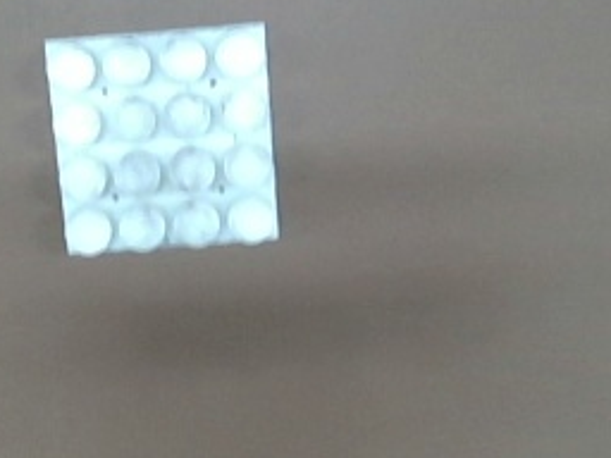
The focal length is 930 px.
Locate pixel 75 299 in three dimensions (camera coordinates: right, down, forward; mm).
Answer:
(-143, 44, 563)

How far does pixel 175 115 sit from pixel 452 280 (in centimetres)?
19.7

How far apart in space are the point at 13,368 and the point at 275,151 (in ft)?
0.701

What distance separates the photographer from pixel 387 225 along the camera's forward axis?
1.867 feet

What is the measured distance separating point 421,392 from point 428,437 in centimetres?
3.1

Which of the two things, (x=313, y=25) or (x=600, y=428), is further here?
(x=600, y=428)

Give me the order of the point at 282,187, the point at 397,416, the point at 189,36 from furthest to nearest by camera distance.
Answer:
the point at 397,416
the point at 282,187
the point at 189,36

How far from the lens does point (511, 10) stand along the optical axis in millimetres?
545

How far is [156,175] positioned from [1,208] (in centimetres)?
10.1

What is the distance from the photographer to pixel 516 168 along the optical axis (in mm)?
567

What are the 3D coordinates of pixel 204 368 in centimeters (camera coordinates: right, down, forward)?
(-6.4, 8.7, 58.0)

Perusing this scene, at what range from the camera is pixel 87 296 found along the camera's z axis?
1.847 feet

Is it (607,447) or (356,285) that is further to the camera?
(607,447)

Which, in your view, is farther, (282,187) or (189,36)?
(282,187)

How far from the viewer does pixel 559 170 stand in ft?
1.868

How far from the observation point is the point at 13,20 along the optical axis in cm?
52.0

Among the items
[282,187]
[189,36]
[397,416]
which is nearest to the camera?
[189,36]

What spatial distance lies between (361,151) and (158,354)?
0.582 ft

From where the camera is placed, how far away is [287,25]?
0.536 meters

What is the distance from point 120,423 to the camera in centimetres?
58.3

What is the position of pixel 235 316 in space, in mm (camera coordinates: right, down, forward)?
(-45, 54, 574)

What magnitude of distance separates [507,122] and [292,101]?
0.128 metres

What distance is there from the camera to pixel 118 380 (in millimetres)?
577
